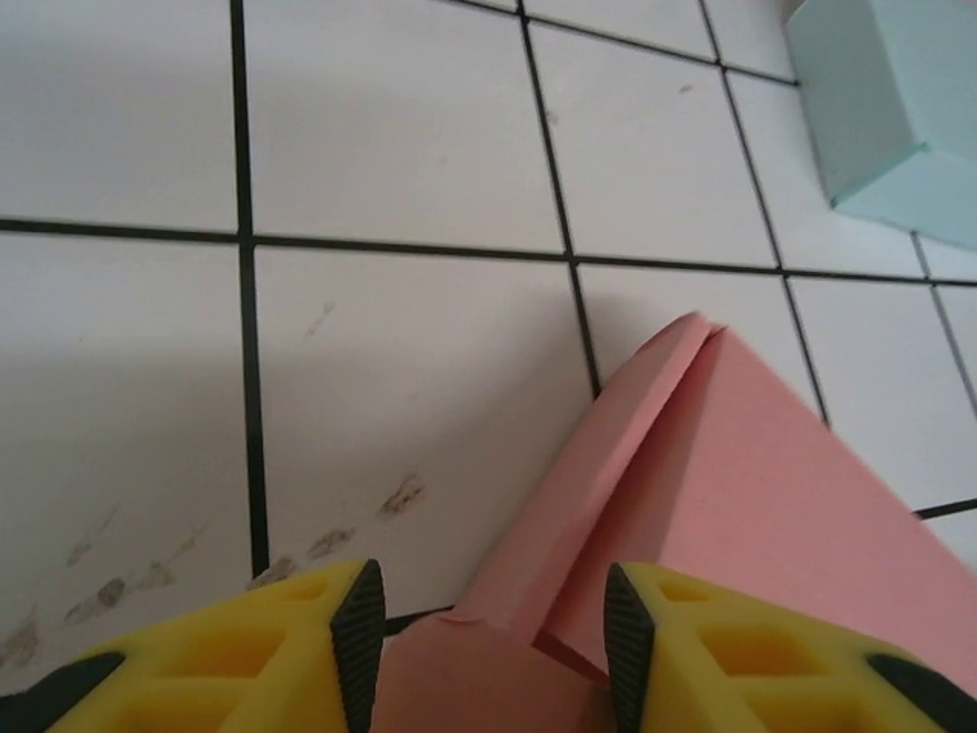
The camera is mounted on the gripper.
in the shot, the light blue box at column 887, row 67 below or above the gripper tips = above
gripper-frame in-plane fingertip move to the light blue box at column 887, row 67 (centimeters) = right 16.1, up 7.4
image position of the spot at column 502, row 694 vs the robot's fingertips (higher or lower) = lower
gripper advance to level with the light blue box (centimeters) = 20.4
